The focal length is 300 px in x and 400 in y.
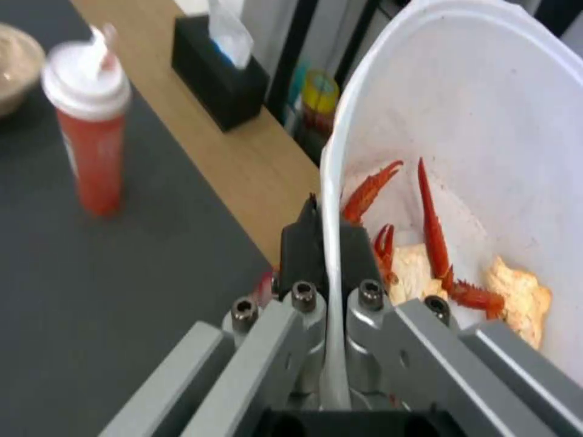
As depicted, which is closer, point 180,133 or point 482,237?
point 482,237

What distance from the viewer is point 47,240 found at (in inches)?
17.04

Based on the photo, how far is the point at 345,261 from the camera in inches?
4.18

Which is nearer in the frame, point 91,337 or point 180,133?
point 91,337

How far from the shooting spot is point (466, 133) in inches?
8.17

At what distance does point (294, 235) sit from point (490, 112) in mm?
162

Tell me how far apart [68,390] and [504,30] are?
1.669ft

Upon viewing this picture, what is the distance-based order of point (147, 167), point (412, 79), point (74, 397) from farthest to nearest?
point (147, 167) → point (74, 397) → point (412, 79)

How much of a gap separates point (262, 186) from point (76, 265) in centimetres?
35.3

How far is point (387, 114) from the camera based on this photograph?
7.46 inches

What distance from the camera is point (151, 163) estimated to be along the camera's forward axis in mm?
567

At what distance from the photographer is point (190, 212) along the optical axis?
550 mm

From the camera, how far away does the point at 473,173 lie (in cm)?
21.8

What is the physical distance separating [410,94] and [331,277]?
0.426 feet

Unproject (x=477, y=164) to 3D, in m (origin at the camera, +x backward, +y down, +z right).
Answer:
(-0.215, -0.029, 0.136)

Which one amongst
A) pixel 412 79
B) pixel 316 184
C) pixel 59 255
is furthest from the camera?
pixel 316 184

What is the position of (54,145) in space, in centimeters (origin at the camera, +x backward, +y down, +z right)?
(-50.5, -9.1, -40.8)

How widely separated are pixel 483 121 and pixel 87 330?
1.604 feet

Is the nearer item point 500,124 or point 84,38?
point 500,124

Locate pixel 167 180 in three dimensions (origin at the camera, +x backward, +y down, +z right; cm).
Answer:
(-56.2, -5.2, -23.8)

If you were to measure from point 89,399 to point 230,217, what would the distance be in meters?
0.304

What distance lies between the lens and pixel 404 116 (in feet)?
0.647

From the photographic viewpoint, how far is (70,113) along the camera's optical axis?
346 mm
